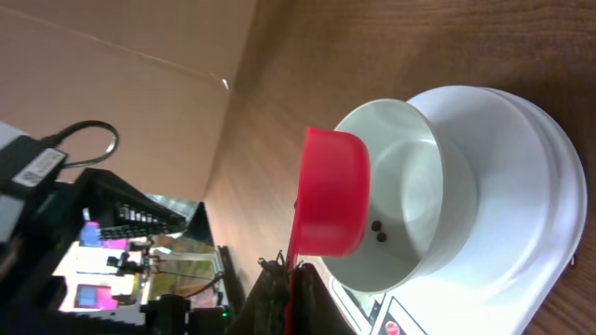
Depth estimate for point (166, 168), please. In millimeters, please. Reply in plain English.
I'd say 978 millimetres.
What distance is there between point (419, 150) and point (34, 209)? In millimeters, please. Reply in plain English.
250 millimetres
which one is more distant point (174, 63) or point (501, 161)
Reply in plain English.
The more distant is point (174, 63).
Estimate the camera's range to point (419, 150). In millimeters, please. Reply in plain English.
It's 208 millimetres away.
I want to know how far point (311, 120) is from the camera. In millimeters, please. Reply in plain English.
Close to 448 millimetres.
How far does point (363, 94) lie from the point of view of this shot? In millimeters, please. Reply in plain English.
It's roughly 347 millimetres from the lens.
